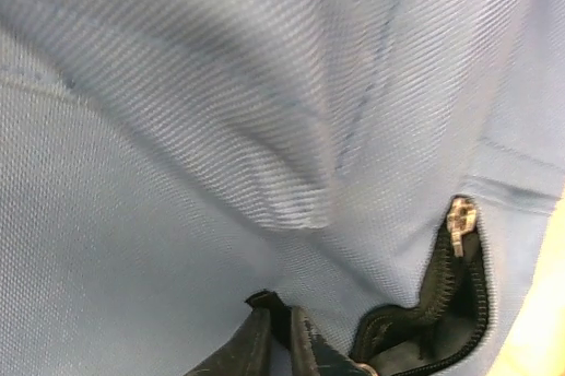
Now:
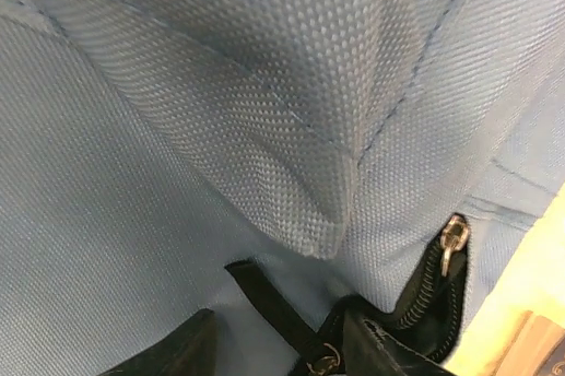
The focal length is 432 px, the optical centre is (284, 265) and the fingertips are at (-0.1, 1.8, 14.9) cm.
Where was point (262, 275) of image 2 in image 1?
[281, 303]
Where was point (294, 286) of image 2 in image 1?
[320, 308]
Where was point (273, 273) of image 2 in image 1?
[296, 299]
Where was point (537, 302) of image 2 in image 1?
out of view
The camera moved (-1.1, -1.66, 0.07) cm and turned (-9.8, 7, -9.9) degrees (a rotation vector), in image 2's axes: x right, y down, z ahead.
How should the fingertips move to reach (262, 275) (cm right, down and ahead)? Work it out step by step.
Match in image 1: (281, 303)
Lens distortion: small
Corrected for the turn = (281, 303) rotated by (9.8, -7, 9.9) degrees = (228, 224)
Shift in y = 224 - 275 = -51 px
Pixels from centre = 224 - 265 = -41 px
Depth = (focal length * move down - pixels from centre * move ahead) / shift = (432 * (-1.66) - (-41) * 0.07) / (-51) = (-717.12 - (-2.87)) / (-51) = -714.25 / (-51) = 14.0 cm
Right of the camera = (x - centre x) * depth / focal length = (262 - 284) * 14.0 / 432 = -0.7 cm
Down from the camera = (y - centre y) * depth / focal length = (275 - 265) * 14.0 / 432 = 0.3 cm
From the fingertips = (right, down, depth) - fingertips = (-0.7, 0.3, 14.0) - (-0.1, 1.8, 14.9) = (-0.6, -1.5, -0.9) cm
Between the fingers? maybe
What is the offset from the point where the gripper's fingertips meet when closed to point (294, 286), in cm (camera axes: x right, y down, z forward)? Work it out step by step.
Match in image 1: (320, 308)
Lens distortion: small
Corrected for the turn = (320, 308) rotated by (9.8, -7, 9.9) degrees = (266, 235)
Shift in y = 235 - 286 = -51 px
Pixels from centre = 235 - 265 = -30 px
Depth = (focal length * move down - pixels from centre * move ahead) / shift = (432 * (-1.66) - (-30) * 0.07) / (-51) = (-717.12 - (-2.1)) / (-51) = -715.02 / (-51) = 14.0 cm
Right of the camera = (x - centre x) * depth / focal length = (294 - 284) * 14.0 / 432 = 0.3 cm
Down from the camera = (y - centre y) * depth / focal length = (286 - 265) * 14.0 / 432 = 0.7 cm
From the fingertips = (right, down, depth) - fingertips = (0.3, 0.7, 14.0) - (-0.1, 1.8, 14.9) = (0.4, -1.1, -0.9) cm
Between the fingers? maybe
